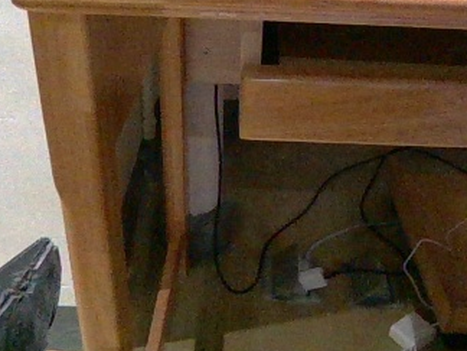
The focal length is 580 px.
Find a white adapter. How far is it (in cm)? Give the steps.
Position in the image: (411, 331)
Edges: (402, 319), (423, 348)
Size in the image = √((423 - 402)² + (348 - 319)²) = 36 px
True size ≈ 6.0 cm
Distance from the camera = focal length · true size / size in the image = 580 · 6.0 / 36 = 96.7 cm
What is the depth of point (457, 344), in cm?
102.3
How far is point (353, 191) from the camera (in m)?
1.389
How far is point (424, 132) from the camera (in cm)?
37.1
